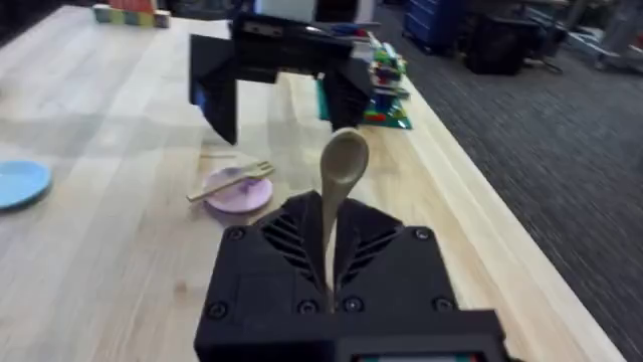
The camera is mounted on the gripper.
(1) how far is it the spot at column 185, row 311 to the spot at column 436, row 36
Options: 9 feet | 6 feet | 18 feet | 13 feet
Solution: 13 feet
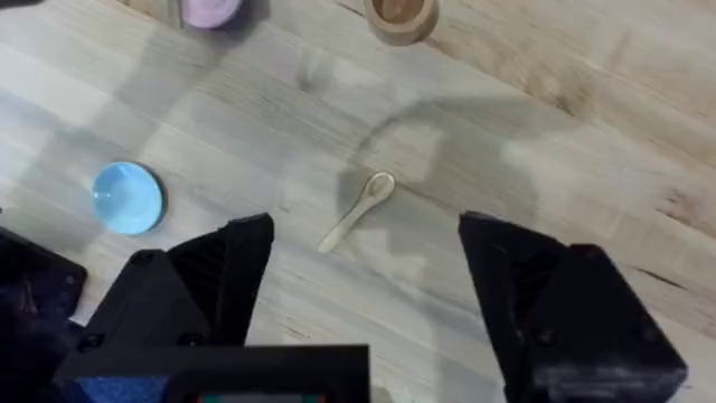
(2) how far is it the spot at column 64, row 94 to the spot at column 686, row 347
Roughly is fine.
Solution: 2 feet
